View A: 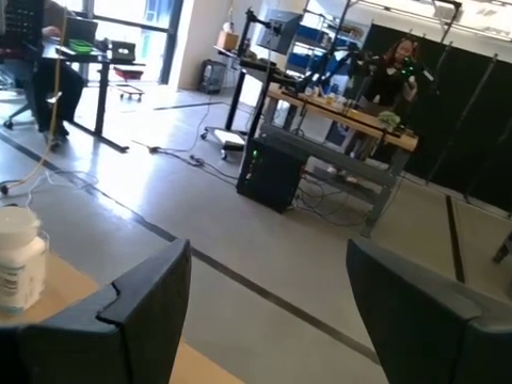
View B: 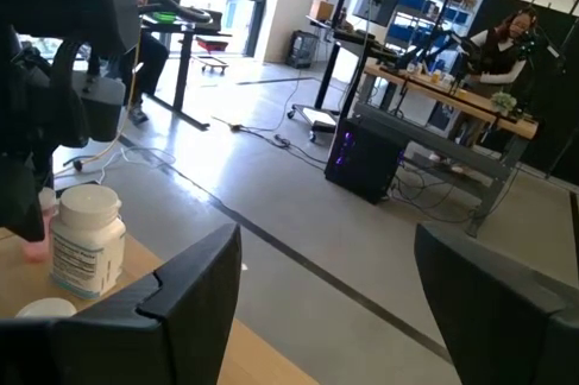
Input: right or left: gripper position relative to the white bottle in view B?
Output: right
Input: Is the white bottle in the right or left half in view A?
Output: left
